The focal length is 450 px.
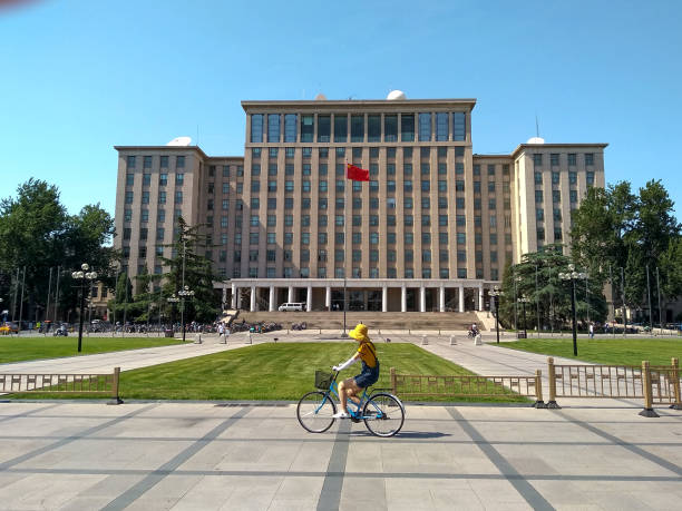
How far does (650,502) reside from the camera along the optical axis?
540 centimetres

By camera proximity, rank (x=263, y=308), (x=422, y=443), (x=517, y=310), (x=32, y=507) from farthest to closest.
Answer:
(x=263, y=308) → (x=517, y=310) → (x=422, y=443) → (x=32, y=507)

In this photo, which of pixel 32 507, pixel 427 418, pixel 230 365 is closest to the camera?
pixel 32 507

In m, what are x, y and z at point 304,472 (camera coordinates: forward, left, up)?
(6.48, 0.52, -3.12)

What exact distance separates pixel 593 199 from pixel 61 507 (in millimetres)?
81456

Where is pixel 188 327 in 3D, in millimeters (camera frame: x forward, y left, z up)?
(56500, 19012, -9053)

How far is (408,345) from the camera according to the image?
3556 cm

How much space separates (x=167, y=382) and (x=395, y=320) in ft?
173

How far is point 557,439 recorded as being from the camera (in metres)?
8.44

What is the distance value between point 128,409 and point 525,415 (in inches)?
375

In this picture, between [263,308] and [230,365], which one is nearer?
[230,365]

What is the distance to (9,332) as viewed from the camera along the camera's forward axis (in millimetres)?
51156

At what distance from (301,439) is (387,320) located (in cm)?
5863

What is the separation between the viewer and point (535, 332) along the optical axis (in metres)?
59.1

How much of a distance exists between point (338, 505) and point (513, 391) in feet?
31.8

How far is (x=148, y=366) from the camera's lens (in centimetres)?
2011

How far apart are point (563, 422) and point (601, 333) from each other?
58902 millimetres

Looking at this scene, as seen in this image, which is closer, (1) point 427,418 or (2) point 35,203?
(1) point 427,418

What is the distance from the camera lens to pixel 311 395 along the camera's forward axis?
911cm

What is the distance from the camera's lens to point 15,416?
10.3 metres

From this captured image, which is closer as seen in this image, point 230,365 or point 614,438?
point 614,438

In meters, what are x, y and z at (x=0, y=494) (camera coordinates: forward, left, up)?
(5.61, 4.23, -2.98)

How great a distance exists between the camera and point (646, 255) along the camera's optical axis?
7031 cm
